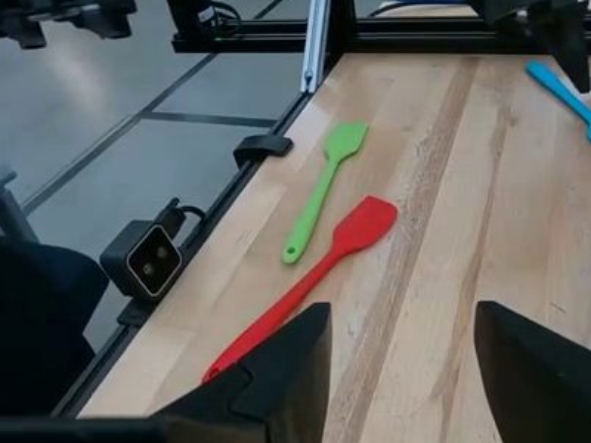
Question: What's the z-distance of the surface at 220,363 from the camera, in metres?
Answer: 0.327 metres

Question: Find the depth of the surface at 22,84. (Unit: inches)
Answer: 130.3 inches

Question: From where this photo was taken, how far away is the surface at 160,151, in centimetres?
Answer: 229.1 centimetres

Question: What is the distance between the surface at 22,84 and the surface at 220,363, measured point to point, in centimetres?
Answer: 356.0 centimetres

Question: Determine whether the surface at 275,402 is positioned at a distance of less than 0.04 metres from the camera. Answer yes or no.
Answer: No

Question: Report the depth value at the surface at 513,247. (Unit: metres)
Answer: 0.349 metres

